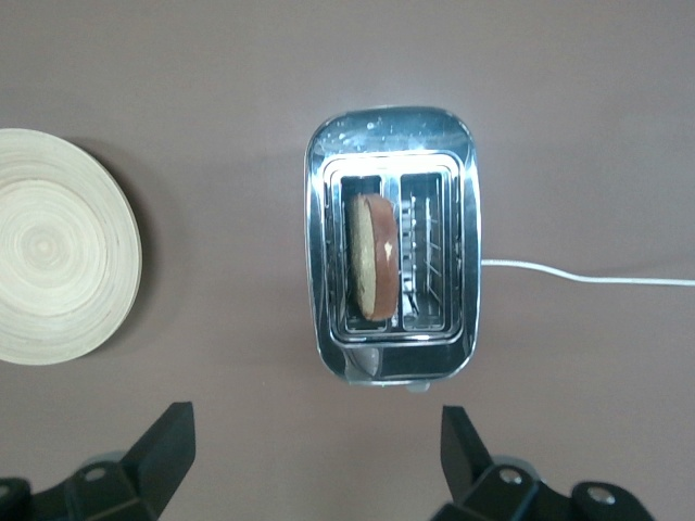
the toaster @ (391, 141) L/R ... Right.
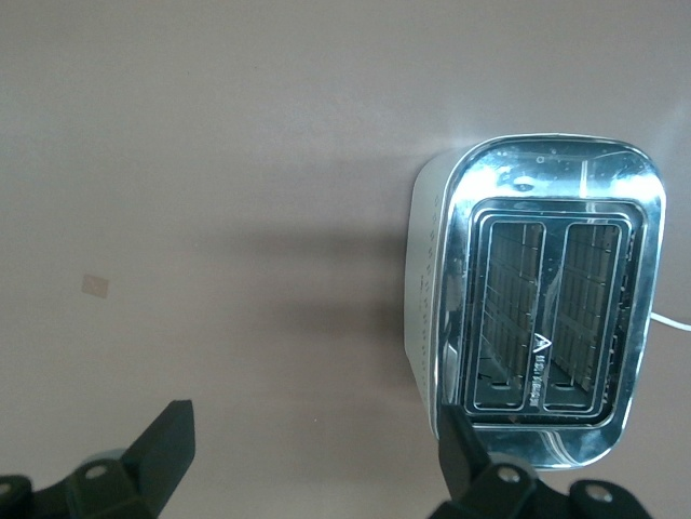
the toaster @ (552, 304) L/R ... Right.
